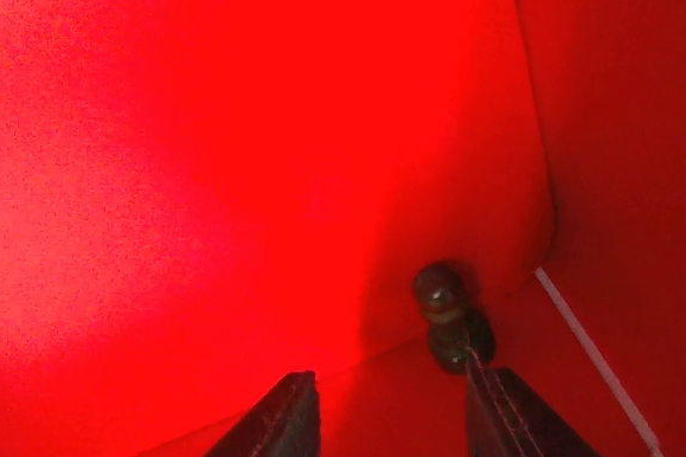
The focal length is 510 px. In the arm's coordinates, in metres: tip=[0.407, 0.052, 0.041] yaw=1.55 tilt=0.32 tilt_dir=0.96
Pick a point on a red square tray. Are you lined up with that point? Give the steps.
Red square tray: pixel (185, 105)
Spot straight below the gripper: (372, 298)
Gap right in the picture ≈ -0.030 m
Gap up in the picture ≈ 0.049 m
Picture right, in the arm's axes = (cos(yaw), sin(yaw)) = (cos(1.55), sin(1.55)) = (0.021, 1.000)
Picture up, in the arm's axes = (-sin(yaw), cos(yaw)) = (-1.000, 0.021)
Move = gap right × picture right + gap up × picture up = -0.030 × (0.021, 1.000) + 0.049 × (-1.000, 0.021) = (-0.050, -0.029) m
Target = tip + move = (0.407, 0.052) + (-0.050, -0.029) = (0.357, 0.023) m
Distance to move = √((-0.050)² + (-0.029)²) = 0.058 m
Lined up (within 0.02 m)? 0.058 ≥ 0.02, so no
